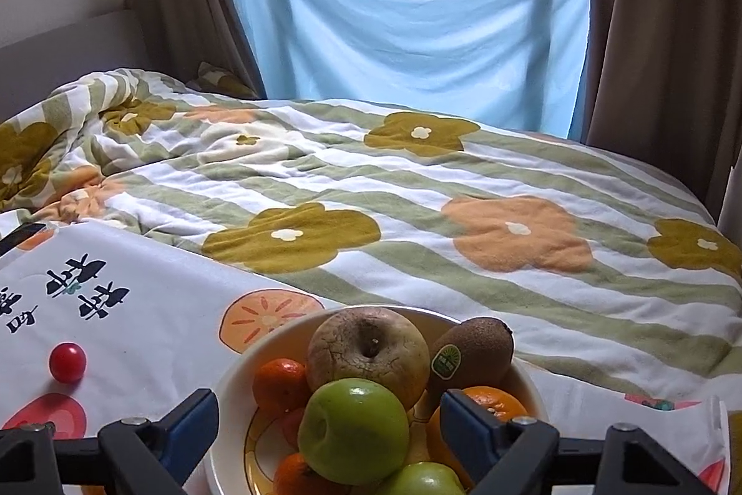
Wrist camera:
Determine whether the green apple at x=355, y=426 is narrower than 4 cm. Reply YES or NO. NO
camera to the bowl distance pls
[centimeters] 26.7
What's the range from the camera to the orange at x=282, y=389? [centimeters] 27.3
